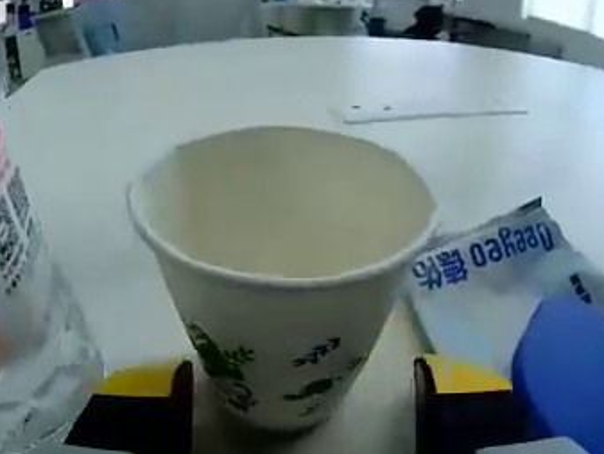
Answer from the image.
(1) is the camera less than 20 cm away from the spot at pixel (106, 381)
Reply YES or NO.
Solution: YES
(2) Which object, the spot at pixel (142, 399) or the spot at pixel (404, 119), has more distance to the camera?
Solution: spot at pixel (404, 119)
(3) Measure how far the spot at pixel (280, 15) and the spot at pixel (142, 399) are from each other. Give it in centimeters. Leave out the unit.
Solution: 538.5
(4) From where the camera sits, does the spot at pixel (280, 15) lie nearer than the spot at pixel (214, 151)? Reply YES or NO.
Solution: NO
(5) depth of the spot at pixel (389, 94)
Give it in centimeters. Leave out the unit.
Solution: 44.1
(6) How far is the spot at pixel (389, 94) away from the spot at pixel (404, 119) in centimeters? Leave out the unit.
Solution: 9.0
